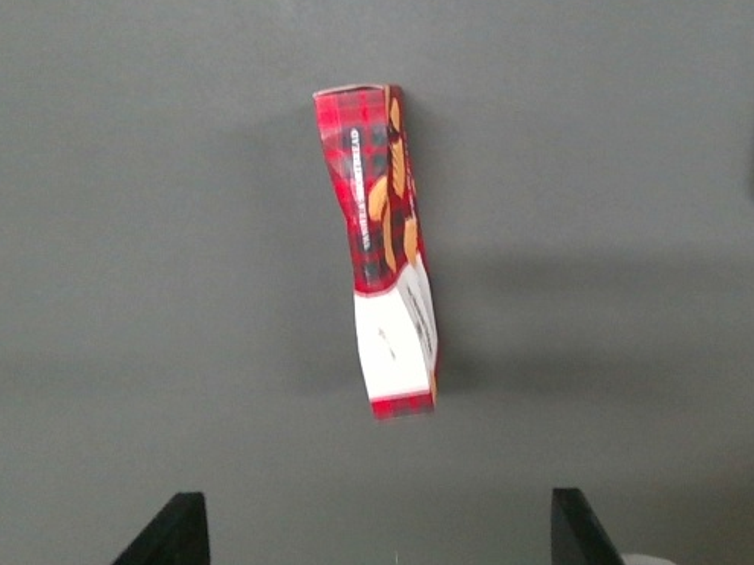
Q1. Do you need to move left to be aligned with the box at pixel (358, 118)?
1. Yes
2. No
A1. 1. Yes

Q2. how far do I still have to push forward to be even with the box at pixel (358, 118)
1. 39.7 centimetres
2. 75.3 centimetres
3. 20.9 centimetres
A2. 3. 20.9 centimetres

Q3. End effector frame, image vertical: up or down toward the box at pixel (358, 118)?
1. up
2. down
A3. 1. up

